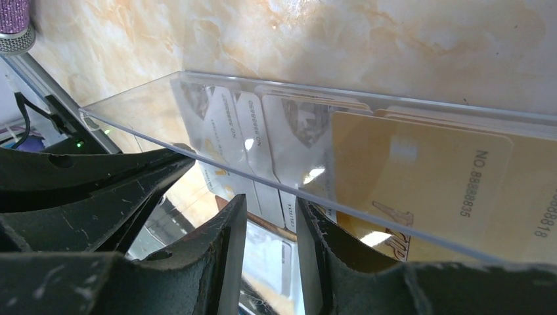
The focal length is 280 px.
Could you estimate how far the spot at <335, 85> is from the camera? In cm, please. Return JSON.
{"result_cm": 12}

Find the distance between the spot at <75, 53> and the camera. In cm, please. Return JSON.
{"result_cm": 28}

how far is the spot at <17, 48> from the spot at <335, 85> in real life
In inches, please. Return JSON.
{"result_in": 14}

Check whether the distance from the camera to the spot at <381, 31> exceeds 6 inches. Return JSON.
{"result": false}

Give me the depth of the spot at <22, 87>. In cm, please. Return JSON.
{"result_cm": 50}

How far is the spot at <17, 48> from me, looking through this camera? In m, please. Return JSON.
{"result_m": 0.30}

